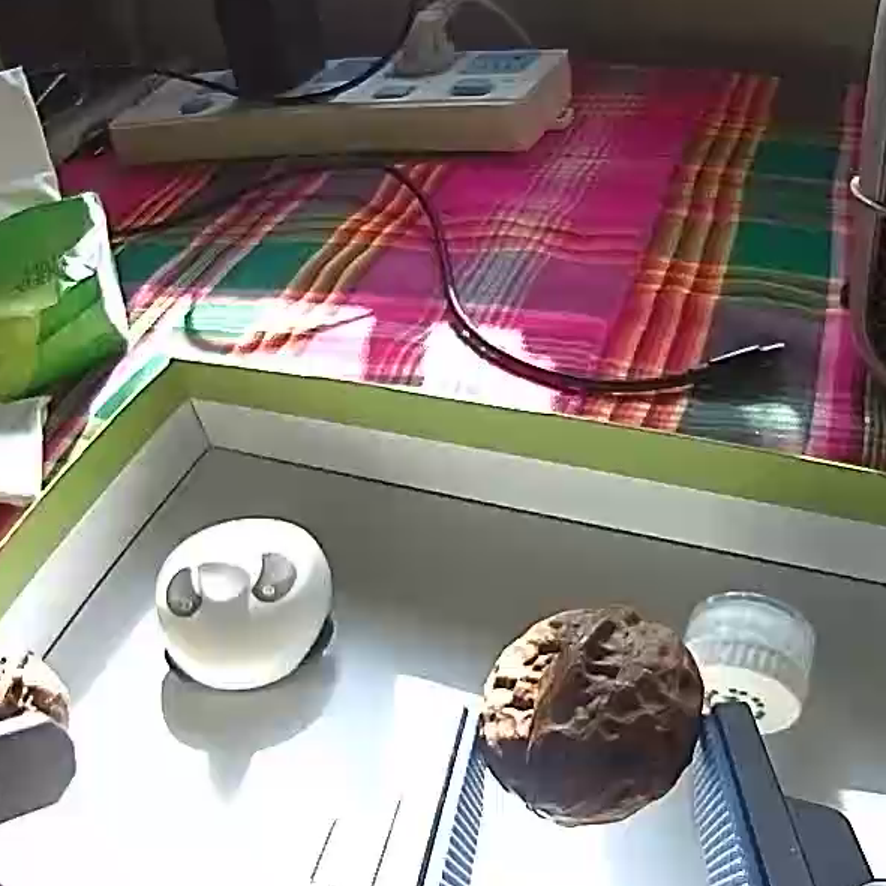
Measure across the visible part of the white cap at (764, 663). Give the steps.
Real span ≈ 2.7 cm
Endpoints: (687, 625), (809, 686)
Span in the image = √((809 - 687)² + (686 - 625)²) = 136 px
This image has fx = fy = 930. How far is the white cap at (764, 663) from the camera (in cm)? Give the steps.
Distance from the camera = focal length · real span / span in the image = 930 · 2.7 / 136 = 18.5 cm
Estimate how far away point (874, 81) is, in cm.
20.2
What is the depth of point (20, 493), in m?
0.246
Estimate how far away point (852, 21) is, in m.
0.453
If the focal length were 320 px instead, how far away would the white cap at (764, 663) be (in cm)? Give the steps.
Distance from the camera = focal length · real span / span in the image = 320 · 2.7 / 136 = 6.4 cm
